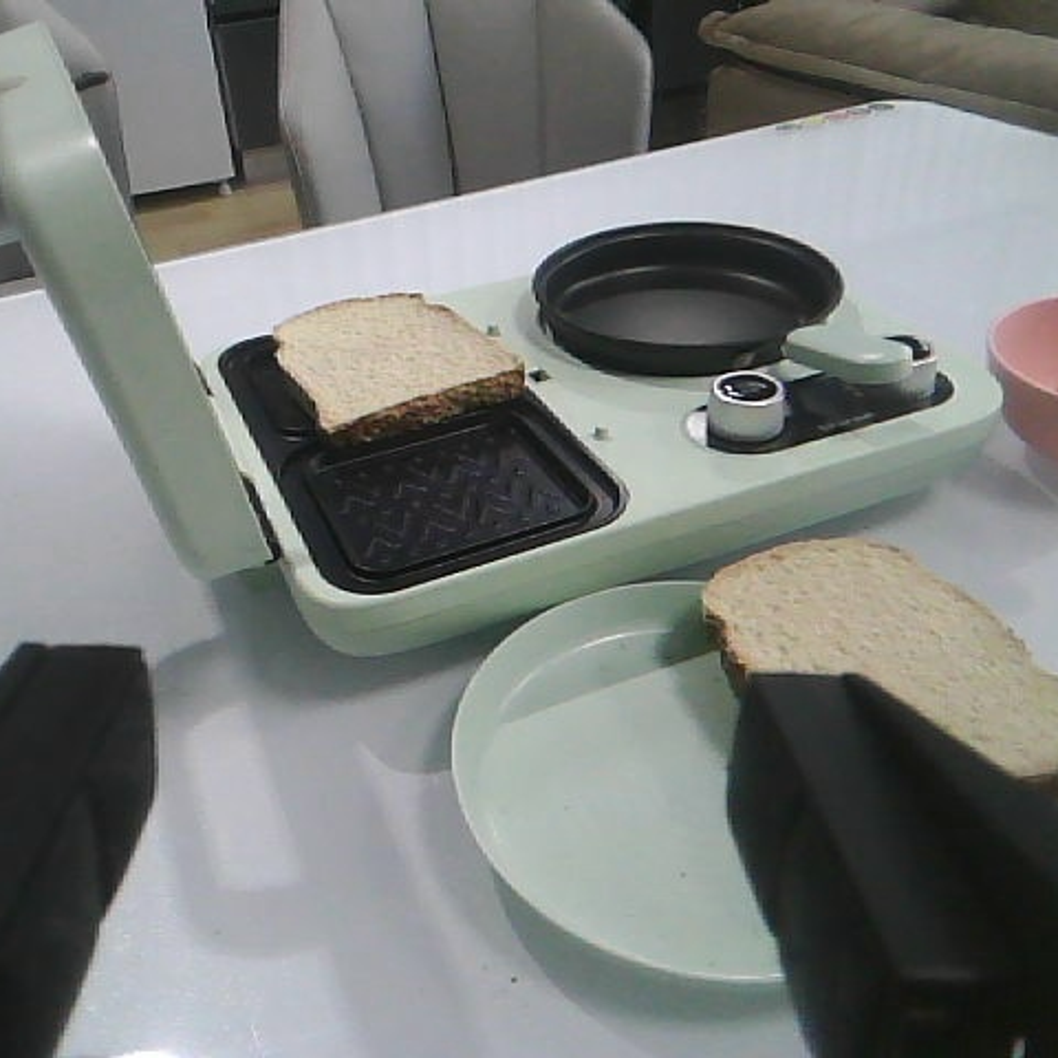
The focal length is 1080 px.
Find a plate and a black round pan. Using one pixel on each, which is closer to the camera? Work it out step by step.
Plate: pixel (596, 721), depth ~ 42.6 cm
Black round pan: pixel (684, 296), depth ~ 63.2 cm
Comparison: 42.6 < 63.2
Closer: plate
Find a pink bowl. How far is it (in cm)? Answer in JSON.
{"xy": [1045, 340], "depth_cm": 58.2}
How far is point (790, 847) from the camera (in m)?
0.092
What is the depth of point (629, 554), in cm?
45.4
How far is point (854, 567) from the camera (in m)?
0.441
